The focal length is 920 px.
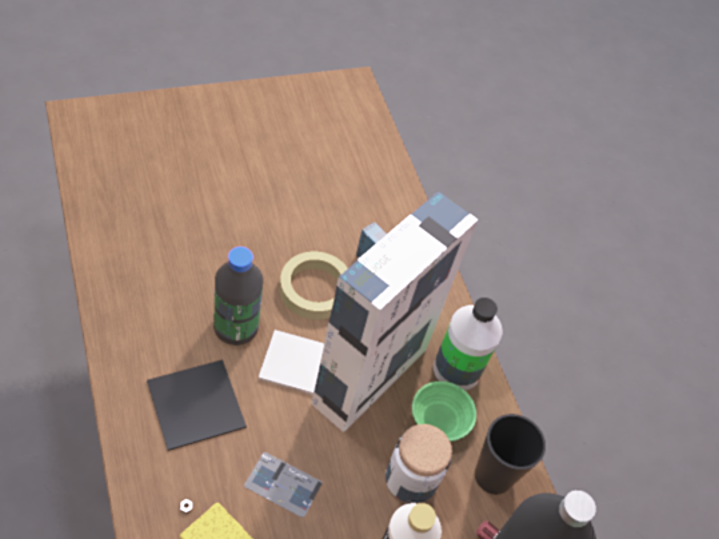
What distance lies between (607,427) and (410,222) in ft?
3.874

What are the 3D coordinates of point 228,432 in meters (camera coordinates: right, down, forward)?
(-0.170, 0.213, 1.195)

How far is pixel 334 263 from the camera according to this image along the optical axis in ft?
4.423

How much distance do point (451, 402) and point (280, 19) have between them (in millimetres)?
1727

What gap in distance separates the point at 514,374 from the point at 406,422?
898 millimetres

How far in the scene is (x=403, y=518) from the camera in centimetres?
104.8

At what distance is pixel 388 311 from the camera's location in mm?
1011

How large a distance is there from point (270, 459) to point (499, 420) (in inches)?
11.69

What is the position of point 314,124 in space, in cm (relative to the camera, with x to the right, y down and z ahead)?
(-7.6, -24.3, 153.9)

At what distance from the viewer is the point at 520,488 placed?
1.209 m

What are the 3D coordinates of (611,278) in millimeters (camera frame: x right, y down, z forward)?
(628, 22, 2295)

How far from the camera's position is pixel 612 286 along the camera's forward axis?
2.281 meters

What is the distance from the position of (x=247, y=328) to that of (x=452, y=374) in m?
0.286

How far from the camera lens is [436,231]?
1.050 meters

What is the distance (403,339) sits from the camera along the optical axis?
3.788 ft

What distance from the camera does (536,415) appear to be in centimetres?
203.7

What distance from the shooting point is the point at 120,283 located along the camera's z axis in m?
1.303
